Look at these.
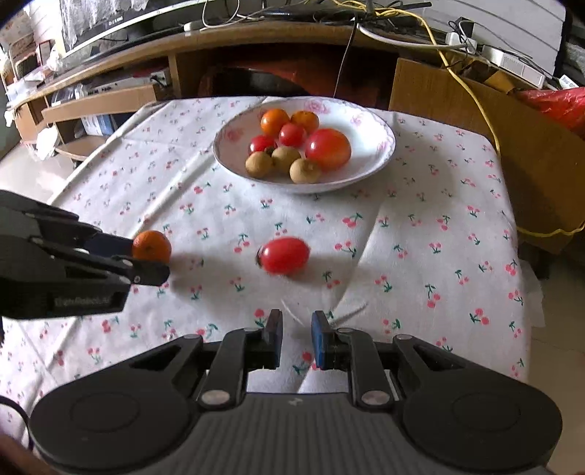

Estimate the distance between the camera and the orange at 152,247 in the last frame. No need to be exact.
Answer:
186 mm
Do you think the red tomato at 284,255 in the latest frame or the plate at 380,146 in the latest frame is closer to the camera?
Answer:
the red tomato
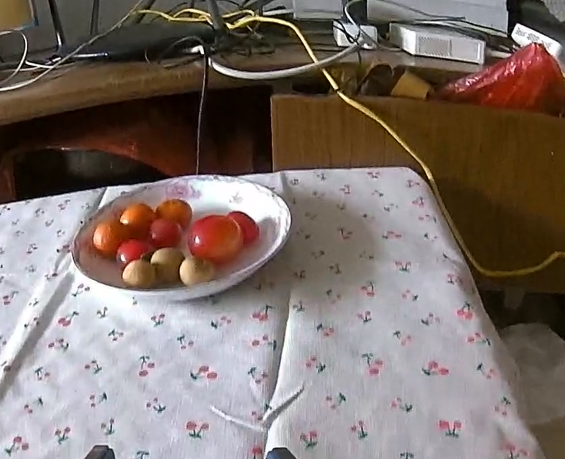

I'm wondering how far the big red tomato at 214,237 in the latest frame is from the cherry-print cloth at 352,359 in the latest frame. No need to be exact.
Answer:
140 mm
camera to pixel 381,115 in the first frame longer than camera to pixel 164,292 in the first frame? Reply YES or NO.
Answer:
YES
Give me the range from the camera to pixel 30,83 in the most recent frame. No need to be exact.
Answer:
589 mm
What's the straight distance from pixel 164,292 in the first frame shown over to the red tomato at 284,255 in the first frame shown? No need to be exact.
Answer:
100 mm
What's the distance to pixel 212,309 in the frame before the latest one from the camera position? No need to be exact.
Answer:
184 mm
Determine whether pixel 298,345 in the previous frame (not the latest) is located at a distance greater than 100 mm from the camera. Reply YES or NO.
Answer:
YES
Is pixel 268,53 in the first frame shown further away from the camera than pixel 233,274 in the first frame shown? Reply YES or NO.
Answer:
YES
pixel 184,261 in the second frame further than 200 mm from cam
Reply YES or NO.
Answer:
YES
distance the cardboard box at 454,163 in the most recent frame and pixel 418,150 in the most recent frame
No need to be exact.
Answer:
46 mm
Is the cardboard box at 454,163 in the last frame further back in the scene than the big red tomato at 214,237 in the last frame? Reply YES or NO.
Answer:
YES
